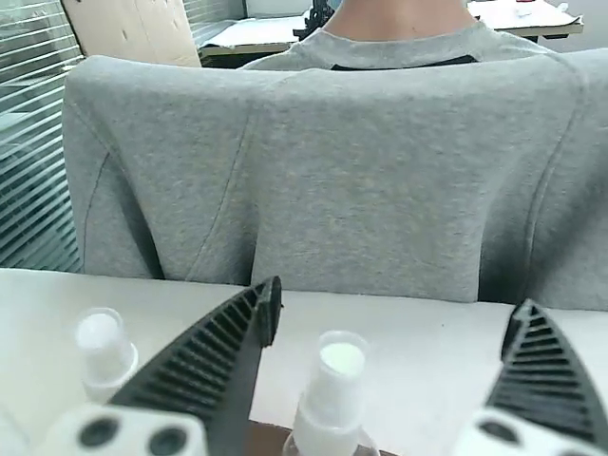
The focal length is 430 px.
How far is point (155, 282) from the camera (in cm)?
40.3
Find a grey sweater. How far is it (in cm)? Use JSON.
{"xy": [323, 171], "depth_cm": 30.1}
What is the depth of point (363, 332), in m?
0.335
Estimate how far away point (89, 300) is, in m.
0.390
